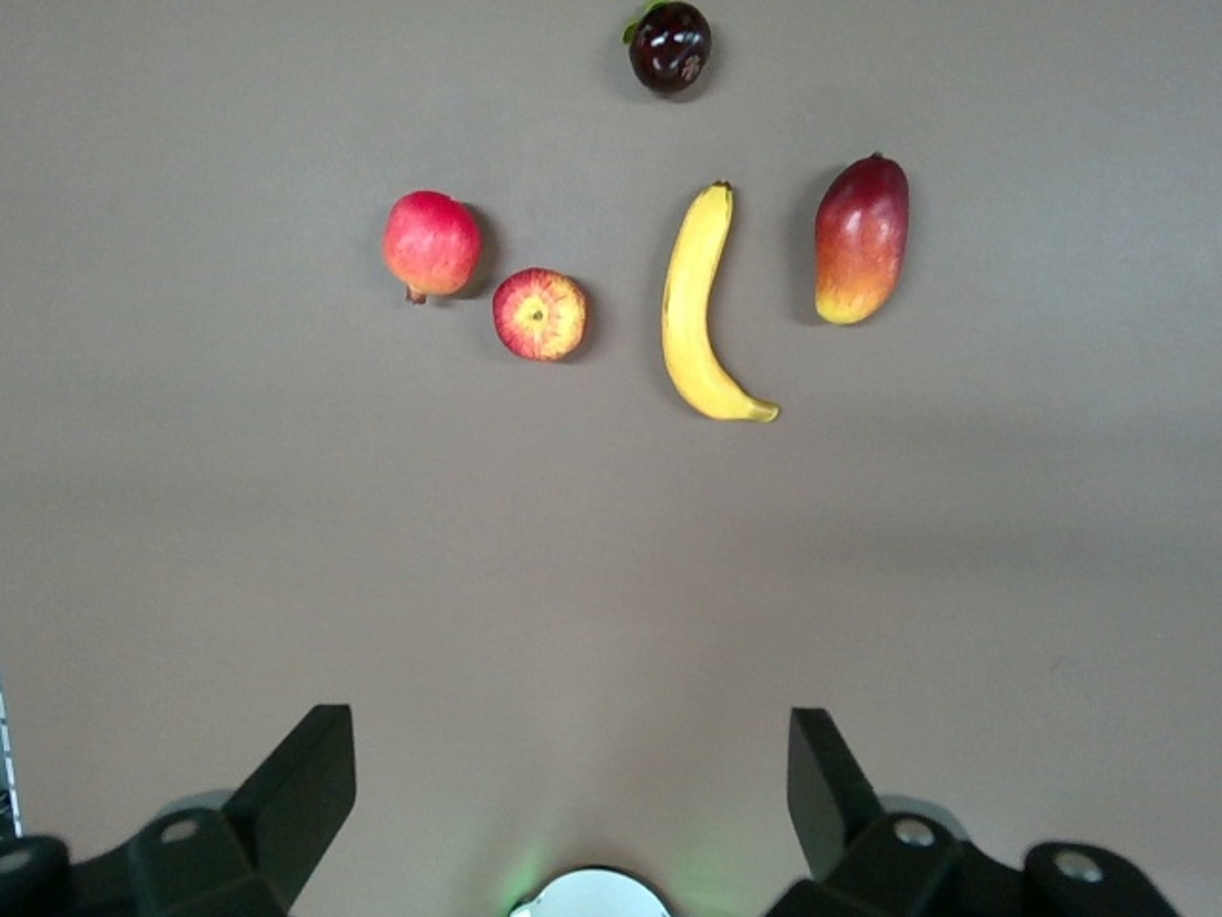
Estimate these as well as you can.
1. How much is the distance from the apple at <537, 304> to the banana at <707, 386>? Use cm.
14.9
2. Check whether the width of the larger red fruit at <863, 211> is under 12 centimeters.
Yes.
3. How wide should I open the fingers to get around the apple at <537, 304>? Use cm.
7.1
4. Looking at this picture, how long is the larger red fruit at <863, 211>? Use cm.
11.6
